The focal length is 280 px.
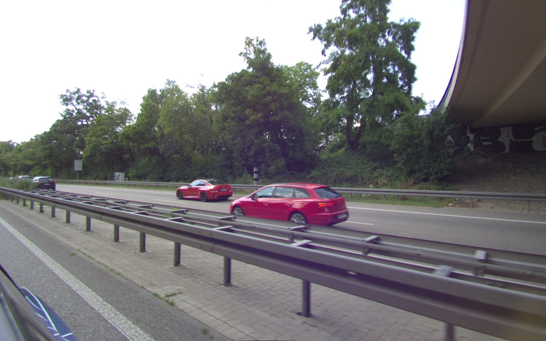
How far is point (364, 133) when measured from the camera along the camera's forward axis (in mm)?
21501

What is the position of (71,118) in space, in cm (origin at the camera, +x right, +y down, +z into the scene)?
(-3954, -998, 5697)

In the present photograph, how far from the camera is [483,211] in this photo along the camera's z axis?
12323 millimetres

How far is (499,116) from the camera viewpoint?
1610 cm

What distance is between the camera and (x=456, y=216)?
36.3 feet

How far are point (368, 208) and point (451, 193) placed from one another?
29.6 ft

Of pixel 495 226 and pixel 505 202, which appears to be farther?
pixel 505 202

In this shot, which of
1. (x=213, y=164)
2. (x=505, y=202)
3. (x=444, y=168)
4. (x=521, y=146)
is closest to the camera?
(x=505, y=202)

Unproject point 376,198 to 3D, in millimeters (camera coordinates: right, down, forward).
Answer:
(2685, 700, 7103)

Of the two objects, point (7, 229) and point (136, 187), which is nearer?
point (7, 229)

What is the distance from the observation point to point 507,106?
1387cm

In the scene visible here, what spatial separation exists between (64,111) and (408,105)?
70293 mm

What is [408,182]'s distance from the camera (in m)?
18.4

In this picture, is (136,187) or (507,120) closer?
(507,120)

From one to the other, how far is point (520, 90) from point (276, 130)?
16.0m

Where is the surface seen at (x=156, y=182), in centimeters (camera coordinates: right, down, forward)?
(-1533, 173, 3864)

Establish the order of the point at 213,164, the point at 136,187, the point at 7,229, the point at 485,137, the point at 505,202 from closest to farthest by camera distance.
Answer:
the point at 7,229 → the point at 505,202 → the point at 485,137 → the point at 213,164 → the point at 136,187

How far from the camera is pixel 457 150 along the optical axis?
16780mm

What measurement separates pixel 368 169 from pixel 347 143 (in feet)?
36.1

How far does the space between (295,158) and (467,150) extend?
1219cm

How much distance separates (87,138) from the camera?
50212 mm

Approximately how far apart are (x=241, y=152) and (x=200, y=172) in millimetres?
6855

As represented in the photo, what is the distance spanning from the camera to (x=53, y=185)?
3119 centimetres
